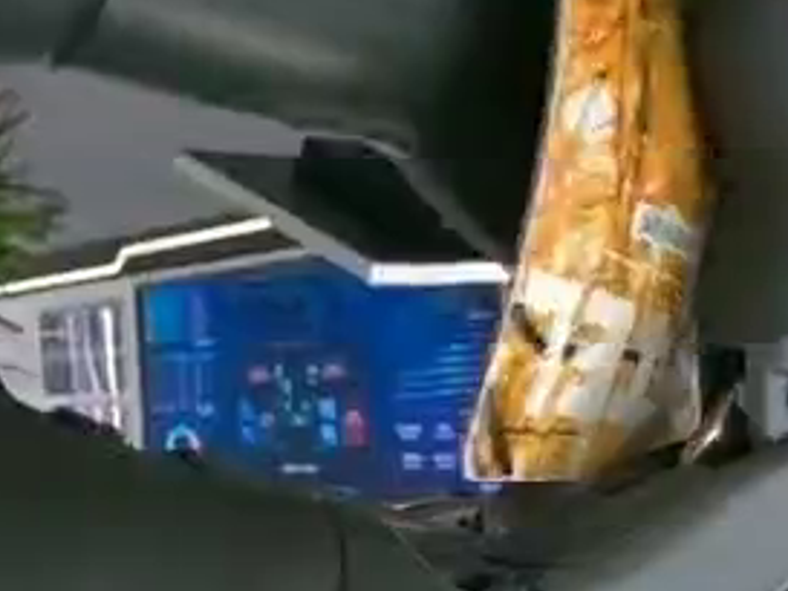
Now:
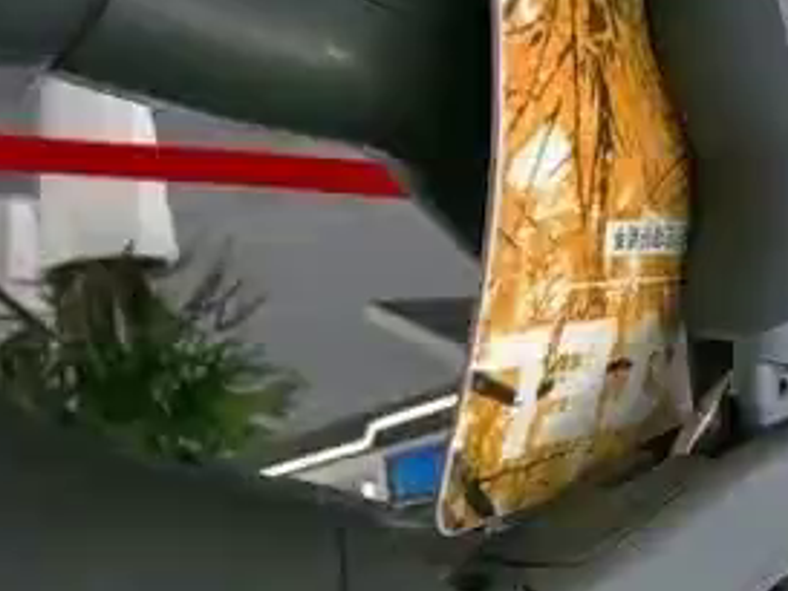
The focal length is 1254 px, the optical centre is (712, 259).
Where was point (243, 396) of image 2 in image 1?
[1, 215]
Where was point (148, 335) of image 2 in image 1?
out of view
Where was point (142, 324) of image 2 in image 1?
out of view
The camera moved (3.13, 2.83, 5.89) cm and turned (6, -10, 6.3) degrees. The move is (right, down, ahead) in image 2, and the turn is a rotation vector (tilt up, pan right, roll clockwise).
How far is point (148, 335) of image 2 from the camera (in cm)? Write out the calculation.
Same point in image 1: out of view, so can't triangulate
Depth by eye ~ 273.6 cm
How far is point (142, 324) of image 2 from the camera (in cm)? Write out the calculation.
Same point in image 1: out of view, so can't triangulate
Depth by eye ~ 275.7 cm
